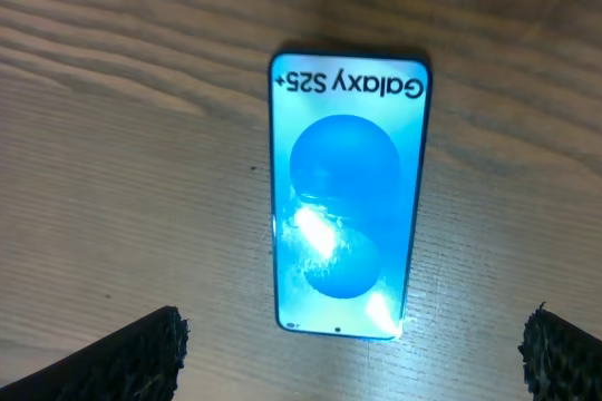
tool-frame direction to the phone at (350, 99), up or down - Up.
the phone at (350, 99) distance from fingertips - 109 millimeters.
